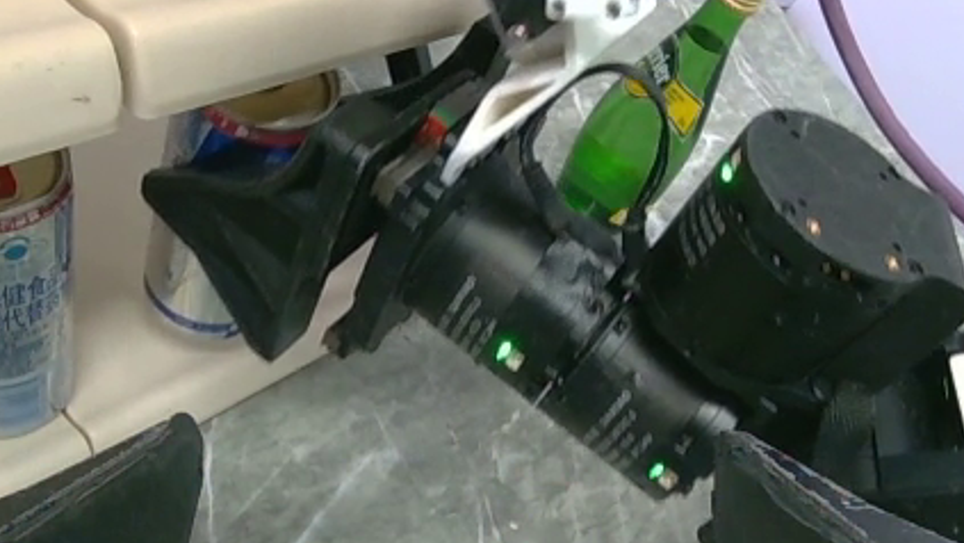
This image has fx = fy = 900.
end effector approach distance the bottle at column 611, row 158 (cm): 36
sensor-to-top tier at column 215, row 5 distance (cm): 23
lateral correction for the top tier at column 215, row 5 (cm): 7 left
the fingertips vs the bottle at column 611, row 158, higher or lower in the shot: lower
